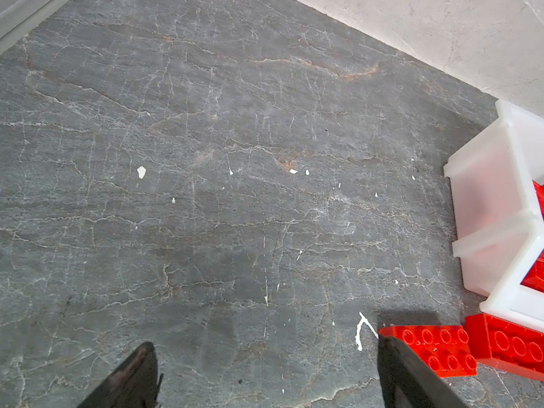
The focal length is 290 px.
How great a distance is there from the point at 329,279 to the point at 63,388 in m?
0.180

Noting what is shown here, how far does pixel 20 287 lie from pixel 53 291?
18mm

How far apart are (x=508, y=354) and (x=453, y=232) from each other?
10.4 centimetres

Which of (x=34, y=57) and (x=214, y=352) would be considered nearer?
(x=214, y=352)

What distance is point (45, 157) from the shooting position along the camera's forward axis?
214mm

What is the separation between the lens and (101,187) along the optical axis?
21.5 cm

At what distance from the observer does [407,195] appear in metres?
0.294

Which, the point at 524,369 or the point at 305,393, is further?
the point at 524,369

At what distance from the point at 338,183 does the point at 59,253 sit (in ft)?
0.741

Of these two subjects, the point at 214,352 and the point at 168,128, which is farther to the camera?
the point at 168,128

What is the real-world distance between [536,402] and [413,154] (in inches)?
8.93

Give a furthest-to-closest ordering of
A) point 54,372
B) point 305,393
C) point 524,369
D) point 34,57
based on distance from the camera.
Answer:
point 34,57 → point 524,369 → point 305,393 → point 54,372

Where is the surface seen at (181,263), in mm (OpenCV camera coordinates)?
(-65, 39, 207)

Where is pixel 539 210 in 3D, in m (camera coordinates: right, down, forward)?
(0.197, 0.005, 0.212)

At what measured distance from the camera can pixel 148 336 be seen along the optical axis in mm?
183

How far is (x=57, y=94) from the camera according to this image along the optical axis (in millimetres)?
239

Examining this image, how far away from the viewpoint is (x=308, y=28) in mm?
381

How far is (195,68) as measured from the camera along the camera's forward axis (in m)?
0.294

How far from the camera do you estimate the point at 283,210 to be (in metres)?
0.249

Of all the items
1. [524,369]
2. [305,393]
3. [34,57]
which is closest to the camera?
[305,393]

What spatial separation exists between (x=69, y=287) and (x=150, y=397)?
12.9cm

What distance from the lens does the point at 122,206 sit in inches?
8.40

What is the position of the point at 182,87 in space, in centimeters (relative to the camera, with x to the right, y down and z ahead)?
(-8.7, -10.7, 27.9)
